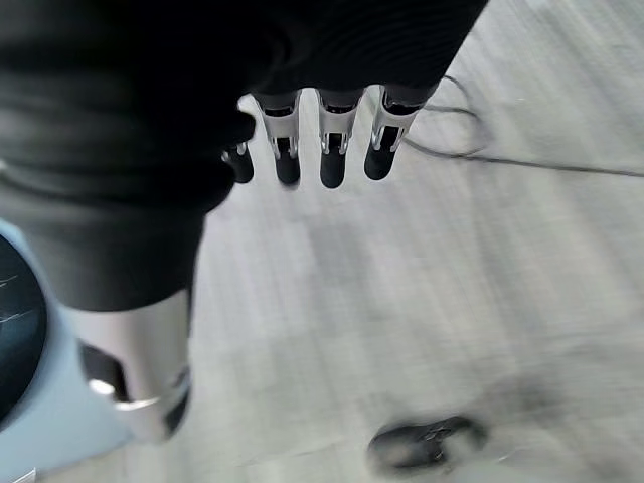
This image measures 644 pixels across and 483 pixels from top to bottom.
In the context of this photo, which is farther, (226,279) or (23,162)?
(226,279)

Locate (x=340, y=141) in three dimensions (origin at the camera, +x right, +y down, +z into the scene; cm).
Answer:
(1.8, -6.3, 17.1)

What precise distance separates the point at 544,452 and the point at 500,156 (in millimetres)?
464

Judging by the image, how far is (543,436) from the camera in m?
0.464

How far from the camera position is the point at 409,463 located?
50.1 cm

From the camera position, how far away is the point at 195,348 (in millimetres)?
673

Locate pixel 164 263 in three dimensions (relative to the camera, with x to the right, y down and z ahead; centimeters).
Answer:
(-2.6, 0.1, 5.8)

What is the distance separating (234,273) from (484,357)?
1.576ft

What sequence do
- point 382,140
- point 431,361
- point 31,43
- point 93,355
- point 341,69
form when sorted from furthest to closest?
point 431,361 → point 382,140 → point 341,69 → point 93,355 → point 31,43

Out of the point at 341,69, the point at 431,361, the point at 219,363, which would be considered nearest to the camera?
the point at 341,69

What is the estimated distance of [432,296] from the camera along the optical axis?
537 millimetres

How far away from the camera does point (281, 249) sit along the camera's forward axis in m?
0.647

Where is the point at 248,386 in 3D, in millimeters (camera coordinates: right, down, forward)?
(-114, 252, 619)

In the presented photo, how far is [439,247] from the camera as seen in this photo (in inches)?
21.39

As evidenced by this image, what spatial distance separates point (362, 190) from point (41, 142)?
58.7cm

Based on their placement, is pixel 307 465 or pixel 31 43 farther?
pixel 307 465

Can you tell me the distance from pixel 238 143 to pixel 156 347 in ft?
0.156

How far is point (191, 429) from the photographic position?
0.636 m

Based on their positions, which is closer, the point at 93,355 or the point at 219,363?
the point at 93,355

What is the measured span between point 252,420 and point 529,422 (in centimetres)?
46.0

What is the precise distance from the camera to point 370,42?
82 millimetres

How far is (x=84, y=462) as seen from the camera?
0.556 m

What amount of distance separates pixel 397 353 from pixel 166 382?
0.528m
